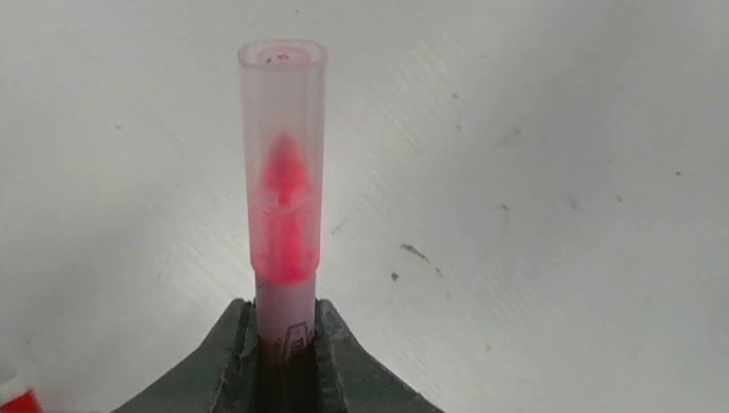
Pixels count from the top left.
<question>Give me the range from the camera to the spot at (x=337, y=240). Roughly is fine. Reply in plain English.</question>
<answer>Looking through the camera, the spot at (x=337, y=240) is about 0.29 metres away.</answer>
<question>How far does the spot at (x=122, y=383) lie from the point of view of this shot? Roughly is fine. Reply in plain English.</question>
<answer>In camera coordinates, the spot at (x=122, y=383) has a depth of 0.24 metres.</answer>
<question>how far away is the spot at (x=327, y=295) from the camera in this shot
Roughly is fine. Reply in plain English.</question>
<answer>Seen from the camera, the spot at (x=327, y=295) lies at a depth of 0.28 metres.</answer>
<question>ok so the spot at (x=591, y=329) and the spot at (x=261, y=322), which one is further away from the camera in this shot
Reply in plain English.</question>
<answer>Given the spot at (x=591, y=329) and the spot at (x=261, y=322), the farther one from the lens is the spot at (x=591, y=329).</answer>
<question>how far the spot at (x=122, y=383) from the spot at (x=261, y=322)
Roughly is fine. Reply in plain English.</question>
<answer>The Euclidean distance from the spot at (x=122, y=383) to the spot at (x=261, y=322) measures 0.16 metres.</answer>
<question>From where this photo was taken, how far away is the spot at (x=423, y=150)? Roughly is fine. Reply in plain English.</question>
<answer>From where the picture was taken, the spot at (x=423, y=150) is about 0.31 metres away.</answer>
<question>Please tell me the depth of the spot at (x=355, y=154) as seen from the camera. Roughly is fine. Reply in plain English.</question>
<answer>The spot at (x=355, y=154) is at a depth of 0.30 metres.</answer>
